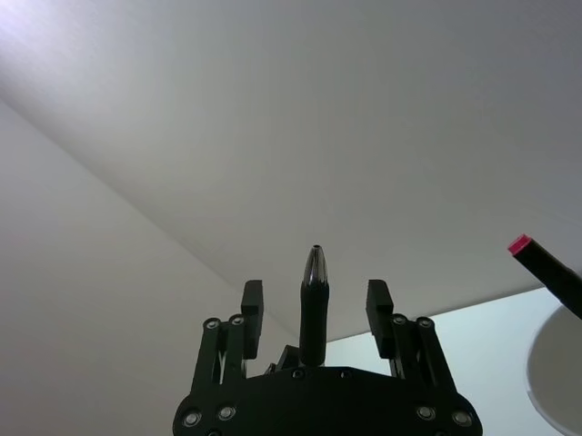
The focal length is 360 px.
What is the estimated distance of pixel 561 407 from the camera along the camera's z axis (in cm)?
17.4

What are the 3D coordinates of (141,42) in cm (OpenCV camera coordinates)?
(-19.7, -23.0, 46.2)

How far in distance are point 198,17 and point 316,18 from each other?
5.76 inches

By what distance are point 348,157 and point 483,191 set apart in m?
0.145

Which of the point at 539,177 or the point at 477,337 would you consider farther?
the point at 477,337

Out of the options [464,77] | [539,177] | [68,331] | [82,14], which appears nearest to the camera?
[464,77]

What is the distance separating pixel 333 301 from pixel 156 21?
528mm

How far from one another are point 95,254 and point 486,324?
2.492 ft

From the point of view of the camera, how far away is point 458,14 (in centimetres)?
26.0

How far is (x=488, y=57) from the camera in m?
0.270

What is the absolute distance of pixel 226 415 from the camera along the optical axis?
0.104m

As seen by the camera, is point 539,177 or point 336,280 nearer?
point 539,177

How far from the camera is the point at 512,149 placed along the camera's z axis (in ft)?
1.009

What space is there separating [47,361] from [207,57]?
0.643 m

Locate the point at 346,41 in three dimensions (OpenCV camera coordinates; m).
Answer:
(0.049, -0.159, 0.319)

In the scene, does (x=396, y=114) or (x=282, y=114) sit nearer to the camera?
(x=396, y=114)

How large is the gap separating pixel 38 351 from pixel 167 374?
245 mm

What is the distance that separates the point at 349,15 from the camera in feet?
0.991

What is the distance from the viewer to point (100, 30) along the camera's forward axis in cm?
48.8

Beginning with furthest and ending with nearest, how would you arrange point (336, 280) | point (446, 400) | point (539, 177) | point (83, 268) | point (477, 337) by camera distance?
point (83, 268) > point (336, 280) > point (477, 337) > point (539, 177) > point (446, 400)

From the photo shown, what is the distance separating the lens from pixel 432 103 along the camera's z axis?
1.040 feet

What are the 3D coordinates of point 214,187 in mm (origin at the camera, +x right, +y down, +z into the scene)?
(-137, -53, 624)

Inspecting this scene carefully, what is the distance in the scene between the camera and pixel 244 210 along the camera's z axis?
0.622m
